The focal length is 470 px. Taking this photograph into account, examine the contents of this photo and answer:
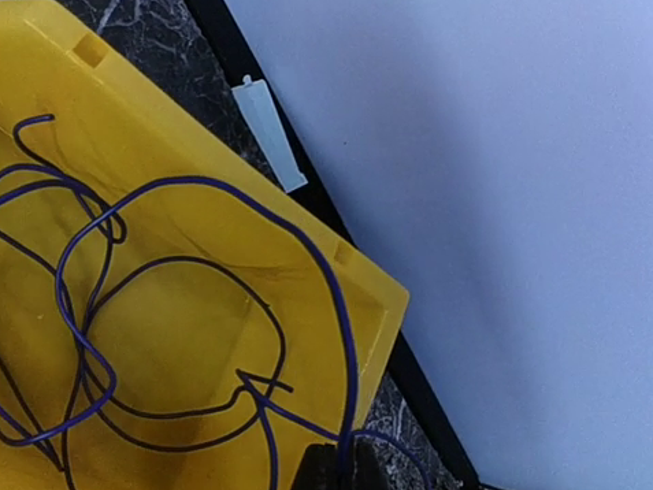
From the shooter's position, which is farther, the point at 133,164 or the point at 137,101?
the point at 133,164

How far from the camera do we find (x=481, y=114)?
17.9 cm

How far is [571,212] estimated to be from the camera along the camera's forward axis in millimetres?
179

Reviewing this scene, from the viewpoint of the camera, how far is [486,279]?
231mm

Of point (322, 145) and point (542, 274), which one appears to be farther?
point (322, 145)

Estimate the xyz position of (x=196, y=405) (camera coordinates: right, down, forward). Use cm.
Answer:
(-5.5, 6.8, 18.5)

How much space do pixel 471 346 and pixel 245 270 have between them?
0.159 m

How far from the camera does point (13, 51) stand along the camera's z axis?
0.293 ft

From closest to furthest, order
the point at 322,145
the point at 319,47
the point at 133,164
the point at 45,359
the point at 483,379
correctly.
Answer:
1. the point at 133,164
2. the point at 45,359
3. the point at 319,47
4. the point at 322,145
5. the point at 483,379

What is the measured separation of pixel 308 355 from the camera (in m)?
0.168

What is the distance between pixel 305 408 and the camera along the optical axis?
0.518 ft

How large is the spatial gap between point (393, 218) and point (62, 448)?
7.49 inches

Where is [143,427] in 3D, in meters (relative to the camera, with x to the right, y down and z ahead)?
(-0.073, 0.073, 0.169)

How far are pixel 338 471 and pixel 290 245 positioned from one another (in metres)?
0.075

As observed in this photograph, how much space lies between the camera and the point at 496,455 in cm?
33.3

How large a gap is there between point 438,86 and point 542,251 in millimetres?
88

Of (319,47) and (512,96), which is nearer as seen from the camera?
(512,96)

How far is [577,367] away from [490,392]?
0.239ft

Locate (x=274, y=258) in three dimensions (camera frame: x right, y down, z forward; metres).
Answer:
(-0.017, 0.004, 0.156)

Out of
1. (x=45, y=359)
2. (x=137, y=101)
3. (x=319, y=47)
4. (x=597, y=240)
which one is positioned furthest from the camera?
(x=319, y=47)

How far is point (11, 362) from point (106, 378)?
37mm

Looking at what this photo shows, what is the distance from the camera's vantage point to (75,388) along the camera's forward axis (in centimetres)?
15.2

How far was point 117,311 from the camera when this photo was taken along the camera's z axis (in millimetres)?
165
